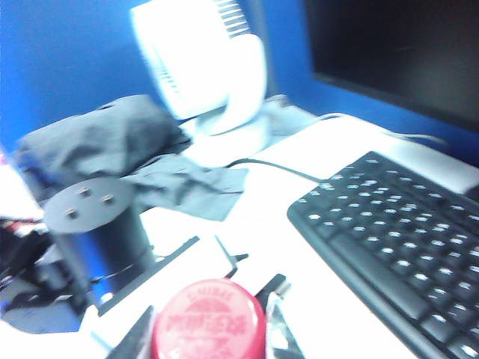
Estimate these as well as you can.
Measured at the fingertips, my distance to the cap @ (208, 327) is 0.6cm.
